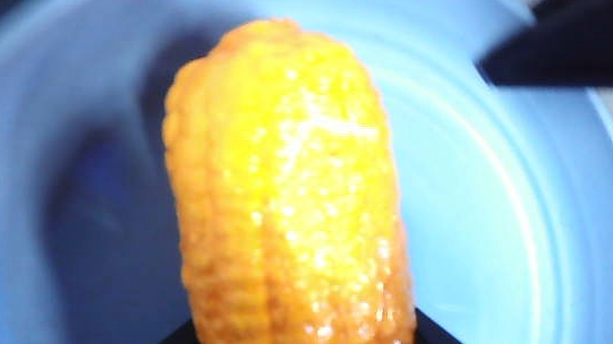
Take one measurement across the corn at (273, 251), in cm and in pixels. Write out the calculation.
Physical size ≈ 4.6 cm
Endpoints: (183, 264), (405, 233)
Size in pixels = sqrt((405 - 183)^2 + (264 - 233)^2) = 224 px
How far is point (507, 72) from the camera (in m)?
0.141
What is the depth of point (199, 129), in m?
0.095
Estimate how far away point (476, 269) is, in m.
0.186
